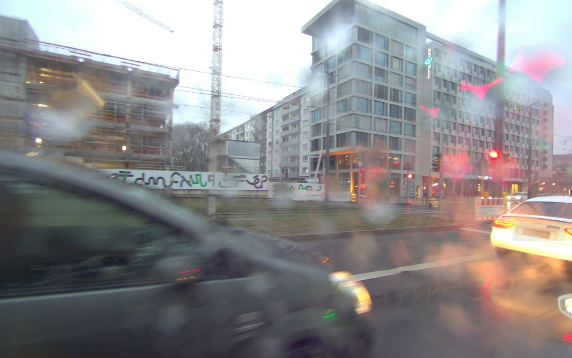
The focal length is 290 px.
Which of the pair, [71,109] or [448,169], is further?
[448,169]

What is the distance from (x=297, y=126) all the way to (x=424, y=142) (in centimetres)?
3147

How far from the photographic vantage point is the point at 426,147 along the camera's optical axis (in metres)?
61.3

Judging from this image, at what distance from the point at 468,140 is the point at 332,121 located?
3453cm

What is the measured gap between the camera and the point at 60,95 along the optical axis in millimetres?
38921

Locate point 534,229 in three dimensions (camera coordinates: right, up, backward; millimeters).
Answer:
(4203, -794, -4997)

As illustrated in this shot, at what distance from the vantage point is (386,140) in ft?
188

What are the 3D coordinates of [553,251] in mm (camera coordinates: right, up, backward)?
(4302, -1093, -4752)

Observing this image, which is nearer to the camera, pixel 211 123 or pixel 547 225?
pixel 547 225

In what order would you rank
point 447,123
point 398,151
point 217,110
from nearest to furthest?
1. point 217,110
2. point 398,151
3. point 447,123

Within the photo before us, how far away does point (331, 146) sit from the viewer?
5791cm

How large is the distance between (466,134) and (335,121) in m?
33.7

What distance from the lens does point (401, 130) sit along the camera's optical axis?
59.4m

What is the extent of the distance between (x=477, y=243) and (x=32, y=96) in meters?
44.1

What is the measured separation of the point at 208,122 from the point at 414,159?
59.6 metres

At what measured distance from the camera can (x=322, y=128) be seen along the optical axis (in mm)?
60800

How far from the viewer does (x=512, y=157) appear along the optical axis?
258 feet

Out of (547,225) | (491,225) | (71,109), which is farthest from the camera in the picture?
(71,109)

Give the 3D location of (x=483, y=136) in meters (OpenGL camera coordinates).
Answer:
(47.63, 10.43, -71.35)

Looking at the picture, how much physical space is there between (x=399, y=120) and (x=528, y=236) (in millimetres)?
58904

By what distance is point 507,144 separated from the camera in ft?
256

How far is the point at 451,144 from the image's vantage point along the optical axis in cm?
6438
